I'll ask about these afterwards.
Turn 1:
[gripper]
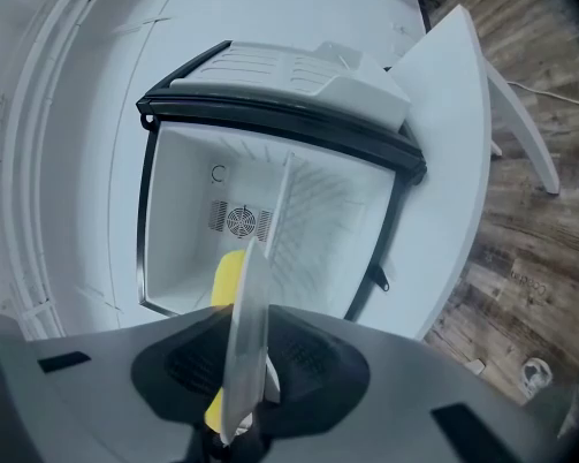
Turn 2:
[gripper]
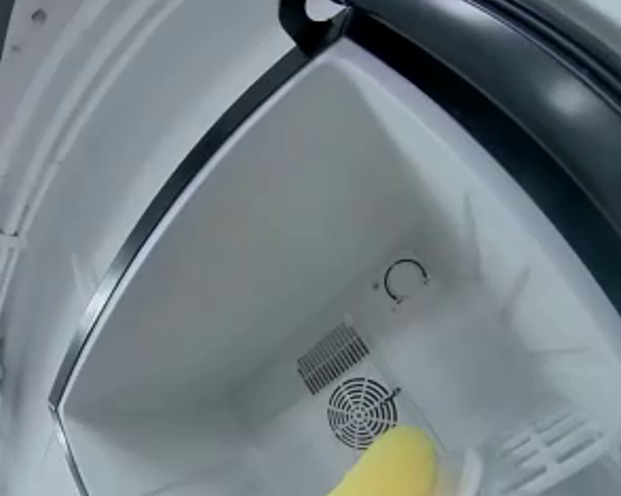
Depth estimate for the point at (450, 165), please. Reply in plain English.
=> The depth is 136 mm.
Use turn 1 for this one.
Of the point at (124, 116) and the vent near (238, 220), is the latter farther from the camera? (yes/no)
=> no
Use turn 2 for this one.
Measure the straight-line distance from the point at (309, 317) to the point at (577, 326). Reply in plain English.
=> The distance is about 299 mm.
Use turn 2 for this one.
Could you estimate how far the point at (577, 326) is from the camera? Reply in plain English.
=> The camera is 94 mm from the point at (577, 326).
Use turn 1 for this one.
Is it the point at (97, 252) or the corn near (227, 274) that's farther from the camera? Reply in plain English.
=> the point at (97, 252)
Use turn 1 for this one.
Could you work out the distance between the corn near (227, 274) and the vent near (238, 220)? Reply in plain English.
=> Just about 340 mm.
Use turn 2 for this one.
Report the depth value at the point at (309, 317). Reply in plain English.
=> That's 368 mm.
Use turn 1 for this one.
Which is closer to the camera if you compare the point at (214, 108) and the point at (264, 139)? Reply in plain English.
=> The point at (214, 108), by the look of it.
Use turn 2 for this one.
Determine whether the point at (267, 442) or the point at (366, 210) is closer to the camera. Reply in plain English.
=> the point at (366, 210)
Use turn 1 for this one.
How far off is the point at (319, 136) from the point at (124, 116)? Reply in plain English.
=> 1343 mm or so.
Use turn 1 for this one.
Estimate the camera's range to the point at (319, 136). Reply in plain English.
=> Estimated at 231 mm.
